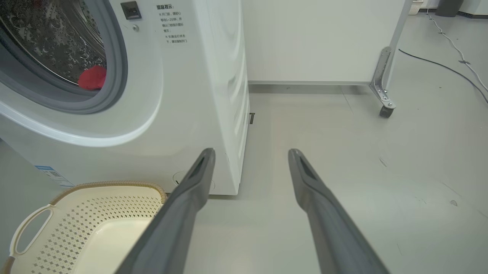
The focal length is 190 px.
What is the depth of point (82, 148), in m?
0.416
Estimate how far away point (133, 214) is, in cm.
48.4
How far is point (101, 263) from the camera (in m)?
0.418
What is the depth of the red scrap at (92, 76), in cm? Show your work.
Real size ≈ 5.4 cm
Edges: (89, 90), (95, 65)
Size in pixels = √((95 - 89)² + (90 - 65)²) = 26 px
Distance = focal length × real size / size in pixels = 190 × 5.4 / 26 = 39.5 cm
